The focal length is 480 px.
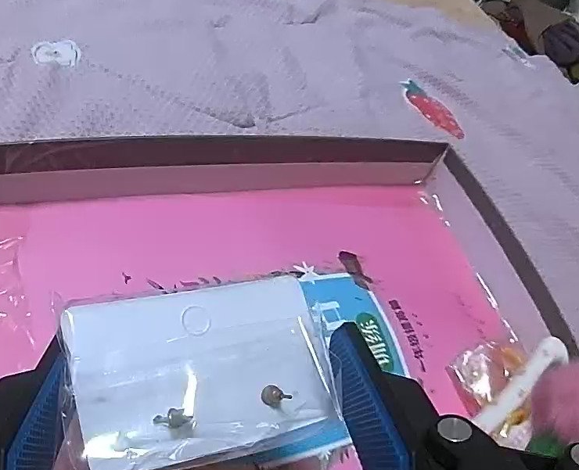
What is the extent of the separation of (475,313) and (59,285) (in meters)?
0.23

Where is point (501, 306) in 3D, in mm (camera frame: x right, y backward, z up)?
(137, -286, -46)

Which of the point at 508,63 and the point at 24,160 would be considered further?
the point at 508,63

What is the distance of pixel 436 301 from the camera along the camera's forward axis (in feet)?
0.89

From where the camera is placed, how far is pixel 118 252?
0.704ft

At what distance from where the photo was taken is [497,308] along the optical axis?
287 mm

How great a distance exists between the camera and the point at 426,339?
0.819 ft

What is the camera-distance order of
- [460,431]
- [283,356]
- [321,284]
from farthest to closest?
1. [321,284]
2. [283,356]
3. [460,431]

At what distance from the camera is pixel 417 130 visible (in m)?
0.37

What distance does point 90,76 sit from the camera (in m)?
0.27

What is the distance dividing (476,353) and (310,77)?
236 millimetres

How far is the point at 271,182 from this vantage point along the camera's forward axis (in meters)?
0.27

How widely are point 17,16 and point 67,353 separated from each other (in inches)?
11.93

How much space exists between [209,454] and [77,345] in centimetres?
4.0

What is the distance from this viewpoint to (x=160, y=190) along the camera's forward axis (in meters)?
0.24

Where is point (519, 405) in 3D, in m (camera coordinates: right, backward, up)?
(0.110, -0.197, -0.078)

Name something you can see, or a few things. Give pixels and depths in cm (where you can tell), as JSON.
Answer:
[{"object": "pink-lined tray", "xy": [206, 161], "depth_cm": 24.3}, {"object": "clear earring packet", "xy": [191, 376]}]

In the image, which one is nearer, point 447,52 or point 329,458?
point 329,458
